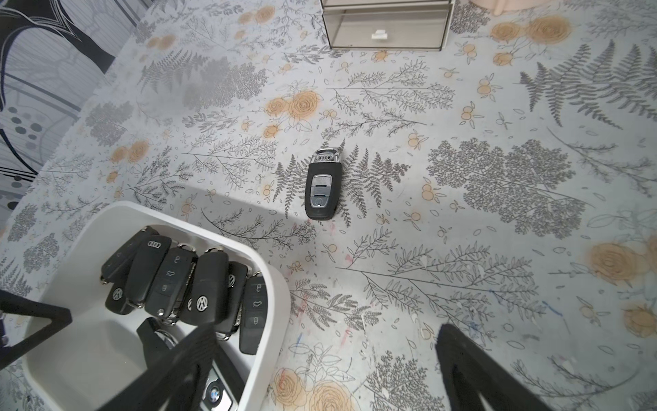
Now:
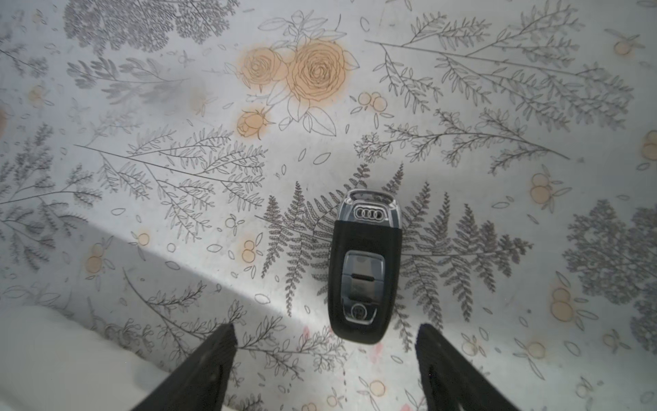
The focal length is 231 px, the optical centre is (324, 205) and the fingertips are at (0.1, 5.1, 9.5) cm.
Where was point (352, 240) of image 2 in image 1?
[316, 171]
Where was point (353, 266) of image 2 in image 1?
[316, 182]
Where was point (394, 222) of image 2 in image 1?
[336, 160]
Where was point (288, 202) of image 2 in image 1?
[287, 164]
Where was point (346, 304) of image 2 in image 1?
[312, 199]
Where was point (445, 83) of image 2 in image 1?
[364, 100]
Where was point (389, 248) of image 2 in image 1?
[334, 171]
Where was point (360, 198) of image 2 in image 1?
[321, 152]
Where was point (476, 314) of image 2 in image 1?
[383, 203]
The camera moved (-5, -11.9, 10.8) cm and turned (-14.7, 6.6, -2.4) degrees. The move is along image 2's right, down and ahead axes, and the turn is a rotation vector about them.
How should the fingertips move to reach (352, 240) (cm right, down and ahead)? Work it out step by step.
Same point in image 1: (316, 171)
Lens distortion: small
With the camera's turn undone = (316, 171) rotated by (14.7, -6.6, 2.4) degrees = (290, 105)
Parallax in y = 105 - 240 = -135 px
Pixels from centre = 105 - 205 = -100 px
Depth = (focal length * move down - pixels from centre * move ahead) / parallax = (231 * (-11.9) - (-100) * 10.8) / (-135) = (-2748.9 - (-1080)) / (-135) = -1668.9 / (-135) = 12.4 cm
Right of the camera = (x - centre x) * depth / focal length = (352 - 324) * 12.4 / 231 = 1.5 cm
Down from the camera = (y - centre y) * depth / focal length = (240 - 205) * 12.4 / 231 = 1.9 cm
Offset = (right, down, depth) - fingertips = (1.5, 1.9, 12.4) - (0.1, 5.1, 9.5) = (1.4, -3.2, 2.9) cm
Would the fingertips close on that exact spot? no
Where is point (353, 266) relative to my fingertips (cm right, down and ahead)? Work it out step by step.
Same point in image 1: (316, 182)
Lens distortion: small
With the camera's turn undone = (316, 182) rotated by (14.7, -6.6, 2.4) degrees = (290, 118)
Parallax in y = 118 - 266 = -148 px
Pixels from centre = 118 - 205 = -87 px
Depth = (focal length * move down - pixels from centre * move ahead) / parallax = (231 * (-11.9) - (-87) * 10.8) / (-148) = (-2748.9 - (-939.6)) / (-148) = -1809.3 / (-148) = 12.2 cm
Right of the camera ≈ 1.5 cm
Down from the camera ≈ 3.0 cm
Offset = (right, down, depth) - fingertips = (1.5, 3.0, 12.2) - (0.1, 5.1, 9.5) = (1.4, -2.1, 2.7) cm
Would the fingertips close on that exact spot? no
